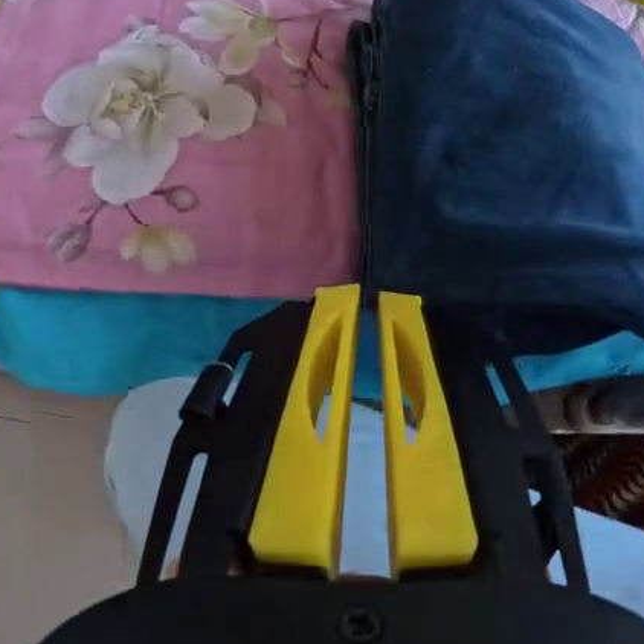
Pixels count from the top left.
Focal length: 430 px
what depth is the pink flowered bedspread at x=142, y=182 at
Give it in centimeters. 28 cm.
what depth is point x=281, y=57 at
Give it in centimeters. 32 cm.
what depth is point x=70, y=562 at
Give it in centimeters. 82 cm.
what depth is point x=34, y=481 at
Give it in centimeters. 83 cm.
